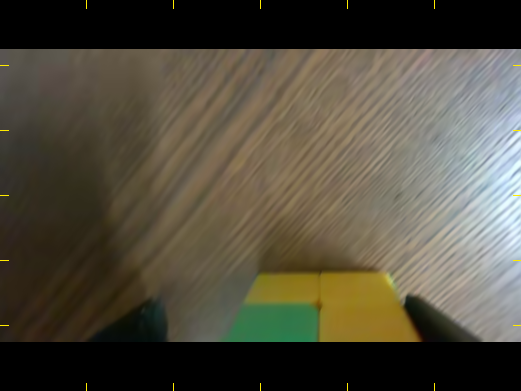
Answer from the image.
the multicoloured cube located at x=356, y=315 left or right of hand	right
